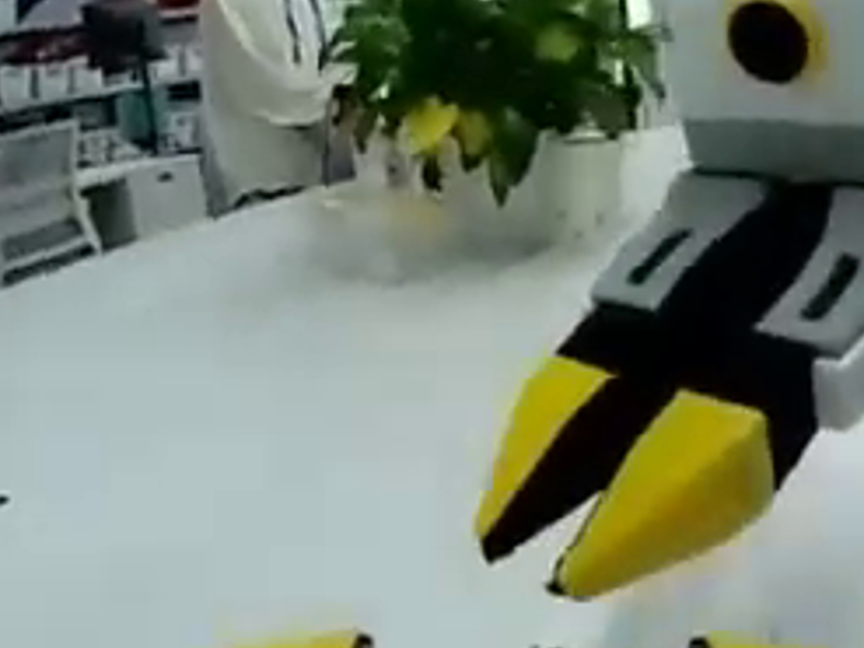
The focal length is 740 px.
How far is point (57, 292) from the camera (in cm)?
79.2
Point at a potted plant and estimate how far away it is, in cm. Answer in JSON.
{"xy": [491, 82], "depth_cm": 68.9}
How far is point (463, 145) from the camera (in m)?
0.671
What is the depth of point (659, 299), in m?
0.182
